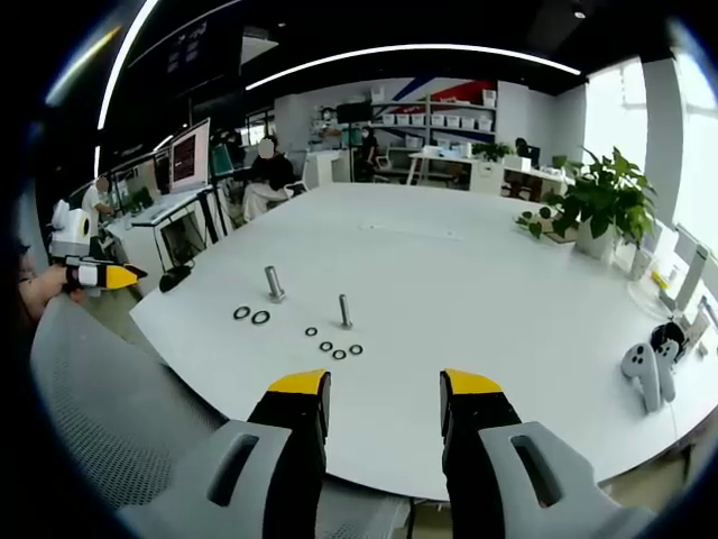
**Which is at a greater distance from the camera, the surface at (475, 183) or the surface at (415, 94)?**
surface at (415, 94)

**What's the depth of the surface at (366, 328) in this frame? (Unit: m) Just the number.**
0.360

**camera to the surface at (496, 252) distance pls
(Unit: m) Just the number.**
0.557

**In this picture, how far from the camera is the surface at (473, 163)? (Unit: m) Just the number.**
2.614

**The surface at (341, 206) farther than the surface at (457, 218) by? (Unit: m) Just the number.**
0.138

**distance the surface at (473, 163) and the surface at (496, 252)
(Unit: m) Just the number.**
2.593

